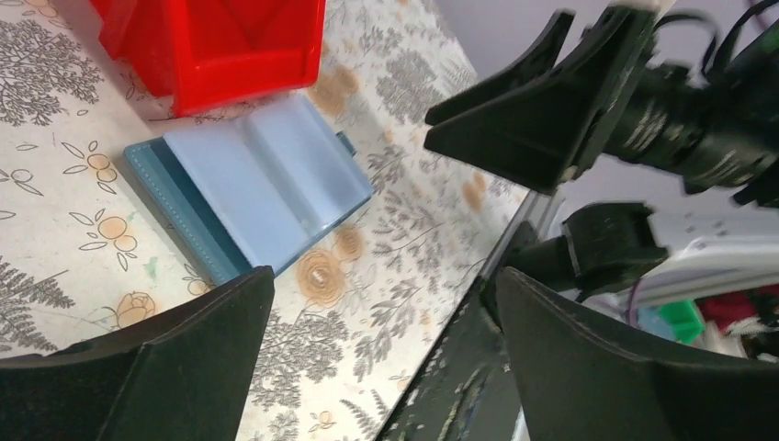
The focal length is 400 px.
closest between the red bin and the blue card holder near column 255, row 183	The red bin
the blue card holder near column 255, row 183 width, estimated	10.0 cm
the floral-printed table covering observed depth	18.6 cm
